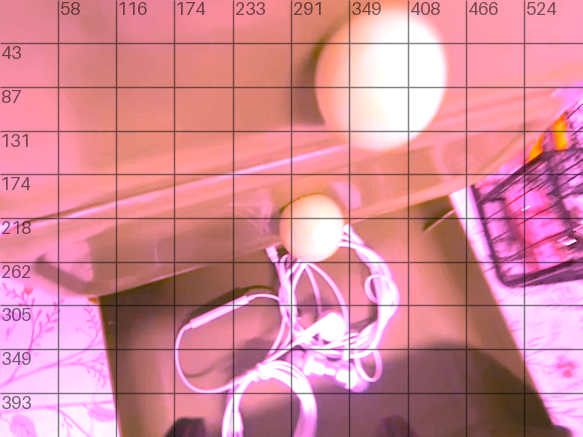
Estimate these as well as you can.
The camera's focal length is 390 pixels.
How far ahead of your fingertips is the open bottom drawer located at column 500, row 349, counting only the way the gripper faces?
~9.6 centimeters
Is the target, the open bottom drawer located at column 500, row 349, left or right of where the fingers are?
right
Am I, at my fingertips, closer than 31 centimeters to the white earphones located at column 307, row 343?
yes
